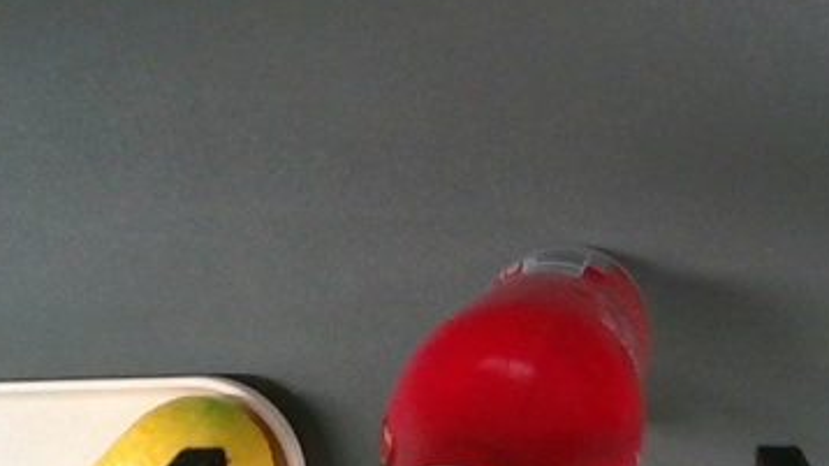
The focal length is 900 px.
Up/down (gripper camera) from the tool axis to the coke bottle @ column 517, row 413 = up
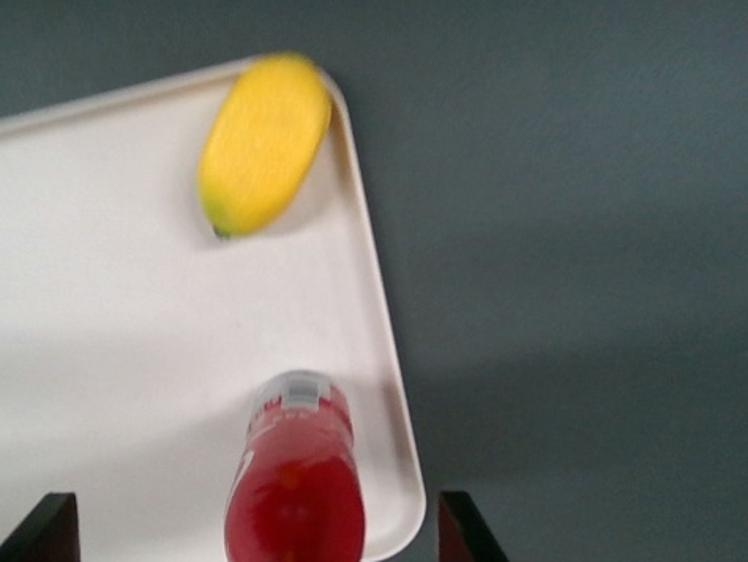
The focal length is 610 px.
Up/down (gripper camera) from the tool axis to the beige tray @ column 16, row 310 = up
